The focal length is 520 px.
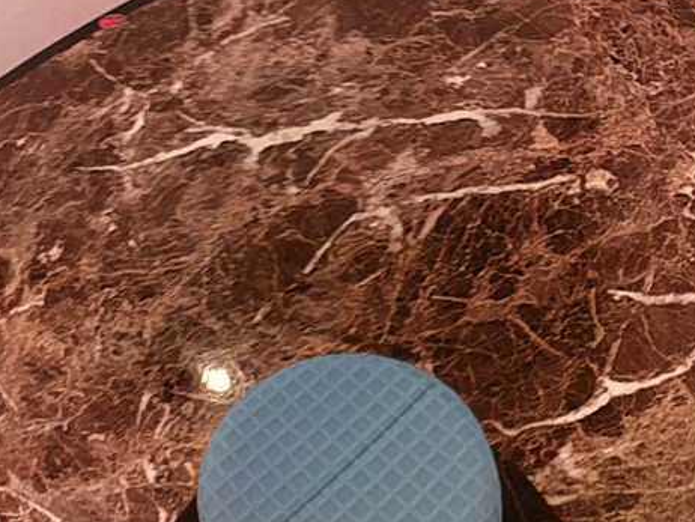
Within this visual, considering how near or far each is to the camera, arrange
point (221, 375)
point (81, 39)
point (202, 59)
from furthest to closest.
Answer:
point (81, 39) → point (202, 59) → point (221, 375)

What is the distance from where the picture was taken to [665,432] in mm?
210

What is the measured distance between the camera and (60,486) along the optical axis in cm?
30.4

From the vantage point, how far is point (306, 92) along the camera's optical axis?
285 mm

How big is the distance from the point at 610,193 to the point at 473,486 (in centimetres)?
21.2

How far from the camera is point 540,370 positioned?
232mm

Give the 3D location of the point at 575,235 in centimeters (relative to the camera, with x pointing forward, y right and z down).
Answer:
(23.5, 11.1, -1.1)

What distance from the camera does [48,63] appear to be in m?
0.358

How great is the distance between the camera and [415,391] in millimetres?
73

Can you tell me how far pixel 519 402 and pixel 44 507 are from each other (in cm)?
33.5

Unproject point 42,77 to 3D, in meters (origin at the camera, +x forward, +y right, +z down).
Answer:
(0.358, -0.255, -0.147)

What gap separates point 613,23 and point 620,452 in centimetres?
22.8

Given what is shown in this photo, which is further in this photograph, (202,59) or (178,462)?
(202,59)

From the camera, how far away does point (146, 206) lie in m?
0.307

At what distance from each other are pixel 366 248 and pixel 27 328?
25.8 centimetres

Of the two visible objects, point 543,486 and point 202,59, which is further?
point 202,59

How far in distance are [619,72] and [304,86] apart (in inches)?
7.00

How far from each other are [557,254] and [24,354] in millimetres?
358

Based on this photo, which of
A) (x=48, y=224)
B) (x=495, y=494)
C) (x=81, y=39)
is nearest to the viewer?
(x=495, y=494)

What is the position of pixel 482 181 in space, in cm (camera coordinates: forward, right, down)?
(25.1, 6.8, -4.0)

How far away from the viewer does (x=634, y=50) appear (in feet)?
0.770

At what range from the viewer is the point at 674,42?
8.97 inches

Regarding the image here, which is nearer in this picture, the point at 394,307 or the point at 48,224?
the point at 394,307
